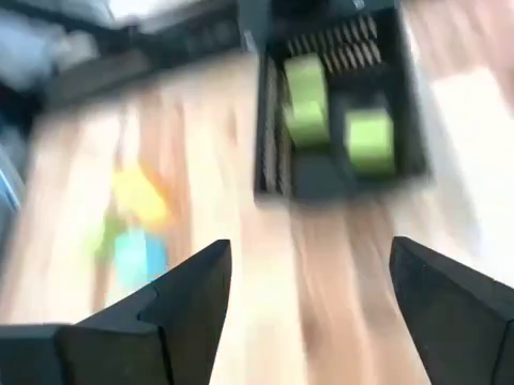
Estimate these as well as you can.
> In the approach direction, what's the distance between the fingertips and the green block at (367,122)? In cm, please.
approx. 15.1 centimeters
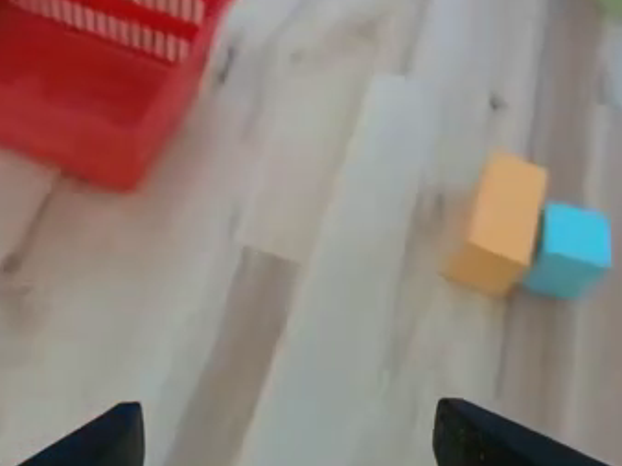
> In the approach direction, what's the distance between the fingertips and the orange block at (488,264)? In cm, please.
approx. 16.7 centimeters
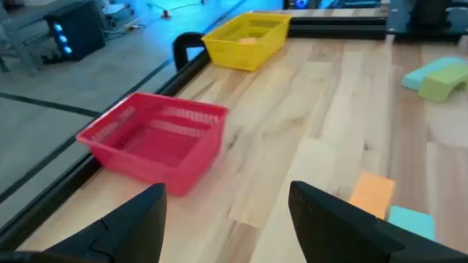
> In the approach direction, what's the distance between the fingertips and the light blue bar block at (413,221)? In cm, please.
approx. 9.4 centimeters
